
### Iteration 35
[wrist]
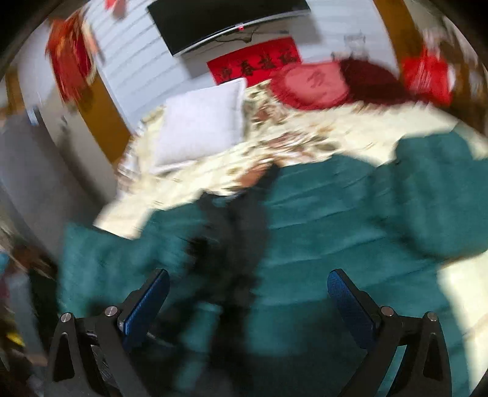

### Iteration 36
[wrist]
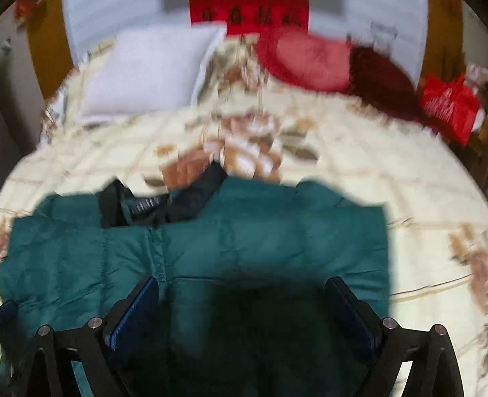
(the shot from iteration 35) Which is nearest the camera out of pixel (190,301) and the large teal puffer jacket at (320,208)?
pixel (190,301)

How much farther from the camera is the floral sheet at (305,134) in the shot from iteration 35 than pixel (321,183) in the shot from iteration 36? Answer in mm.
255

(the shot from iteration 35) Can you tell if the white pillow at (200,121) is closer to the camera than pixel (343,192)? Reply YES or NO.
NO.

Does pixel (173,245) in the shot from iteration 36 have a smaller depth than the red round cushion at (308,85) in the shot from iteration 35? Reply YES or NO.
YES.

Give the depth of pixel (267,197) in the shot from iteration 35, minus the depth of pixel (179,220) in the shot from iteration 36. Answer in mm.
81

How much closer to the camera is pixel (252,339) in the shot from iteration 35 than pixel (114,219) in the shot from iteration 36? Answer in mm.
57

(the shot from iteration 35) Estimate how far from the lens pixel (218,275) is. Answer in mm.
203

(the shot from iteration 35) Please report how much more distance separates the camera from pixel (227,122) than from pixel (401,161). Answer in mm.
462

